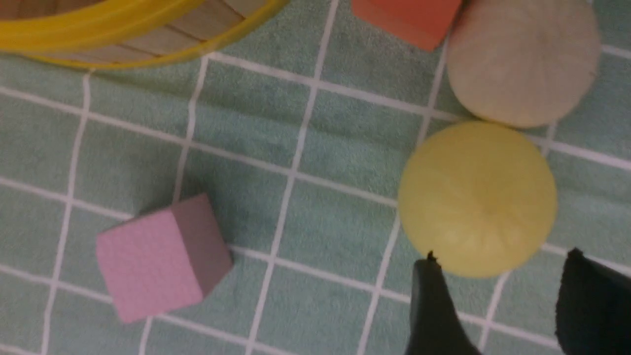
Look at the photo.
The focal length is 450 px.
What distance is the yellow bun near 477,196 from the camera at? Answer in centimeters. Just the number.
14.9
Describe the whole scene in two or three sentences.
Several simple objects rest on a dark green cloth with a grid of white lines, including a pink block, a rounded yellow piece, a rounded pale piece and part of a reddish-orange object. The edge of a yellow-rimmed container shows at the upper left. Two dark gripper fingers reach in from the bottom right.
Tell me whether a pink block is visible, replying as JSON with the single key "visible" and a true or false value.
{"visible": true}
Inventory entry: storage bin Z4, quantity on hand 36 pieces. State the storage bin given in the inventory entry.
Z4
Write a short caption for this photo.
Gripper above colourful objects on checked cloth
